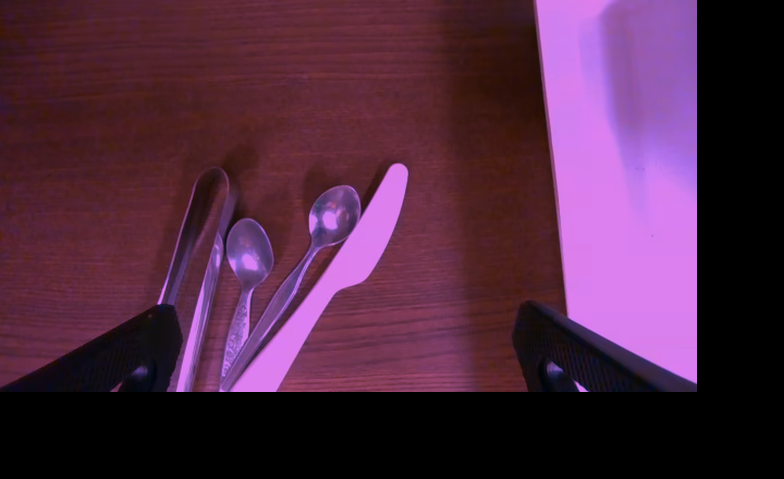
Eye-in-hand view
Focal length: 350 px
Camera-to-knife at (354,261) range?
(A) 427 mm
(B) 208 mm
(B) 208 mm
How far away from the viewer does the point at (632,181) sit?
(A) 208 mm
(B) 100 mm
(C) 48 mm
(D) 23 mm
(A) 208 mm
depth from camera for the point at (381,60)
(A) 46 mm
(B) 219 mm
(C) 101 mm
(B) 219 mm
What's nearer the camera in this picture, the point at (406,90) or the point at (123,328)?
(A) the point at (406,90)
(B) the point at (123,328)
(B) the point at (123,328)
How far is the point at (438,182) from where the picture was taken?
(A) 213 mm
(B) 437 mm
(A) 213 mm
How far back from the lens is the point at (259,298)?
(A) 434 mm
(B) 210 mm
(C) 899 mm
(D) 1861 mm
(B) 210 mm
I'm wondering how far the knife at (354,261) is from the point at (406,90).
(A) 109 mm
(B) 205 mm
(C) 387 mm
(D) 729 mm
(A) 109 mm
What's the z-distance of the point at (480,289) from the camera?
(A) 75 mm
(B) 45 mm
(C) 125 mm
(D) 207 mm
(D) 207 mm
